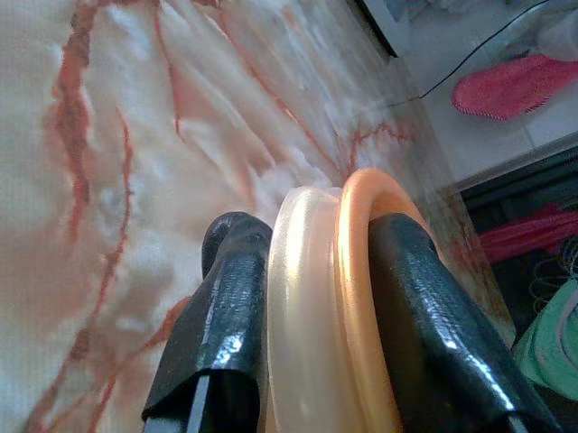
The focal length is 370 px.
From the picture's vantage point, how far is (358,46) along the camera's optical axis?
1.599ft

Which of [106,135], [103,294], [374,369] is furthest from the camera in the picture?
[106,135]

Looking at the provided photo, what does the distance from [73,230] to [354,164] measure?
0.782 feet

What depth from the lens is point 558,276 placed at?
0.77 metres

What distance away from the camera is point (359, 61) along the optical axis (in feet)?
1.51

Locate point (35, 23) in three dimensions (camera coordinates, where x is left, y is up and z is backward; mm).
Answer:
(88, 67, -123)

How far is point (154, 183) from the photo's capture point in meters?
0.14

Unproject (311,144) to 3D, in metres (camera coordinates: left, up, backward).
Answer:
(-0.013, 0.051, -0.257)

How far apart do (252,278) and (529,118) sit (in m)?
0.94

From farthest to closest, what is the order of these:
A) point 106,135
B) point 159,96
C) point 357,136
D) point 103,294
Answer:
point 357,136 → point 159,96 → point 106,135 → point 103,294

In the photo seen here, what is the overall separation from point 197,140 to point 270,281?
0.11 metres

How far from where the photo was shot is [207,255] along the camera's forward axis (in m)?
0.12

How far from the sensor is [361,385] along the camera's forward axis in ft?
0.20

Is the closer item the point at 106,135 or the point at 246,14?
the point at 106,135

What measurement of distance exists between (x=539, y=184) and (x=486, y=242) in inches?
8.59

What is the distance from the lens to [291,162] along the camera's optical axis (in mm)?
224

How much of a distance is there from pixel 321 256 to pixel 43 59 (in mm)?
118

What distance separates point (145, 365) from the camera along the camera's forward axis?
0.11 meters

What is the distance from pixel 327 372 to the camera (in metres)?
0.06

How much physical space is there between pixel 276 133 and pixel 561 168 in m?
0.87

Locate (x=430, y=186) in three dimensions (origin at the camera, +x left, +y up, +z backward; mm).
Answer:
(-199, 46, -527)

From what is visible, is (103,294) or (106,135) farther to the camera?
(106,135)

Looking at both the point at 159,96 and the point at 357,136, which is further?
the point at 357,136
